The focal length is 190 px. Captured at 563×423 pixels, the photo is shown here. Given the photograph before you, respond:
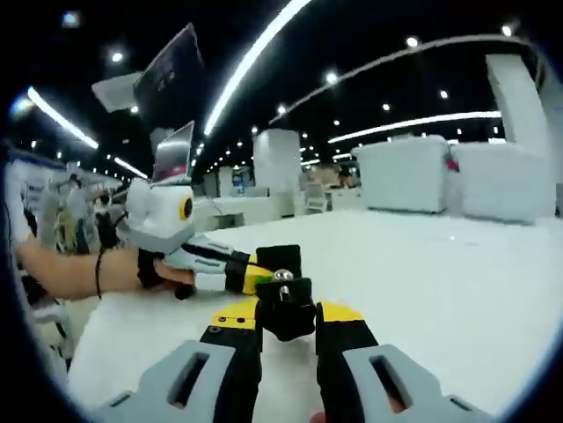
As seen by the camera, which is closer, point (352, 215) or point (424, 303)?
point (424, 303)

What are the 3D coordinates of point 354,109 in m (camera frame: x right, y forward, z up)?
(1.563, 3.983, 2.570)

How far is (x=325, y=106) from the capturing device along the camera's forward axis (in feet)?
12.92

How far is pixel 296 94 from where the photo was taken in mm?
3356

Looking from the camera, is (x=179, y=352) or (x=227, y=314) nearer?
(x=179, y=352)

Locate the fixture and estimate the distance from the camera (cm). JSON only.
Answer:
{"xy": [281, 260], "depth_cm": 20.3}

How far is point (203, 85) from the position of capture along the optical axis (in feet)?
1.67

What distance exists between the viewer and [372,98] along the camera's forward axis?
132.66 inches

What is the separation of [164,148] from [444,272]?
104.1 centimetres

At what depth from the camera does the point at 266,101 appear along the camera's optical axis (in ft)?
11.67

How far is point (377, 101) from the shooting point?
11.332 ft

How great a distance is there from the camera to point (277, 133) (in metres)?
4.81

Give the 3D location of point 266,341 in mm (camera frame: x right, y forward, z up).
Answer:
(-20, 121, -102)

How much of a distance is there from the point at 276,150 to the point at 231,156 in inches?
61.42

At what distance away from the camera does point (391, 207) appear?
2.378 feet

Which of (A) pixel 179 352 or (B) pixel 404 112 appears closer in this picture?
(A) pixel 179 352

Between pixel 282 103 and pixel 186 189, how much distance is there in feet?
13.99

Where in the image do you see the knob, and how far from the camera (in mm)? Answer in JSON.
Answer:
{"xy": [283, 308], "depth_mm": 107}

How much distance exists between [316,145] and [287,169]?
1154 mm
